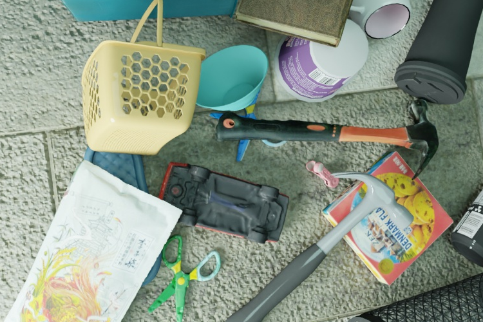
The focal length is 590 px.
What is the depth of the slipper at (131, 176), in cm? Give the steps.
Edge pixels: (88, 148), (149, 282)
Physical size across the line of sight ≈ 20.1 cm
Apparent size = √((149 - 88)² + (282 - 148)²) = 147 px
Distance = focal length · physical size / apparent size = 590 · 20.1 / 147 = 80.7 cm
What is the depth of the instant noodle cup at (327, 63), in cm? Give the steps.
Edge pixels: (276, 76), (368, 49)
Physical size across the line of sight ≈ 13.8 cm
Apparent size = √((368 - 276)² + (76 - 49)²) = 96 px
Distance = focal length · physical size / apparent size = 590 · 13.8 / 96 = 84.8 cm
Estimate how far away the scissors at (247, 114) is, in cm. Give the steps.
Edge pixels: (214, 110), (241, 161)
Physical size across the line of sight ≈ 8.5 cm
Apparent size = √((241 - 214)² + (161 - 110)²) = 58 px
Distance = focal length · physical size / apparent size = 590 · 8.5 / 58 = 86.5 cm
